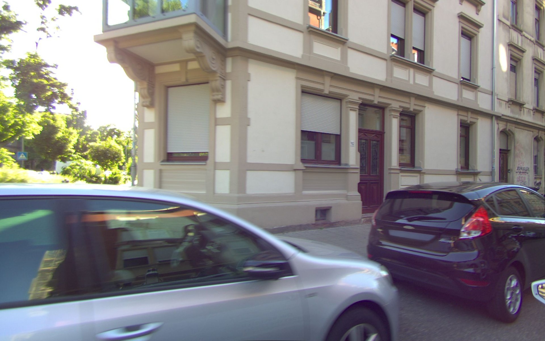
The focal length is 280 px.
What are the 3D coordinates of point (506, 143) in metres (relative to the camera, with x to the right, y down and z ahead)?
(10.99, -1.34, 13.22)

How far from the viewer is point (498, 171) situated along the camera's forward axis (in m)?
13.2

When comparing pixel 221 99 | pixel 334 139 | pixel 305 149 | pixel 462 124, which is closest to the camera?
pixel 221 99

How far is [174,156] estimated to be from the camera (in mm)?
6849

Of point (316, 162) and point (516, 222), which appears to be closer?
point (516, 222)

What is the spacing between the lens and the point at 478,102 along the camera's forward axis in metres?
11.7

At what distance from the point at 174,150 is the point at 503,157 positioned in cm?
1474

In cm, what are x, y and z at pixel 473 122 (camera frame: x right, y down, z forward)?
(811, -197, 1138)

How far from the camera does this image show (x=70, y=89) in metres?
16.1

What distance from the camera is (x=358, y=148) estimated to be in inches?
326

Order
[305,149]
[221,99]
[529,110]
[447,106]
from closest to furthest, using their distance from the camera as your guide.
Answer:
[221,99] → [447,106] → [529,110] → [305,149]

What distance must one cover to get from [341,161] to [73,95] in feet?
56.0

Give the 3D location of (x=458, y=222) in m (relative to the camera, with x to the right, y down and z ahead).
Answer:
(1.99, 0.52, 3.03)

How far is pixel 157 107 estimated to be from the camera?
6.74 meters

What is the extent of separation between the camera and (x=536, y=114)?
14.9m

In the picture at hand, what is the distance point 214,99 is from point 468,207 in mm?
5080

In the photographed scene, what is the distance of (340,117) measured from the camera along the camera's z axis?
25.5 feet

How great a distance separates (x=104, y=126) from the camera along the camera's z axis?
159ft

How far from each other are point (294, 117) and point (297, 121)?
0.14m

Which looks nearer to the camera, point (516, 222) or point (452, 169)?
point (516, 222)

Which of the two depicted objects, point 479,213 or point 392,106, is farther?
point 392,106

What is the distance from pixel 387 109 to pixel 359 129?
4.12ft

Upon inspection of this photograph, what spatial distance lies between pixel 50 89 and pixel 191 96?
1243 cm
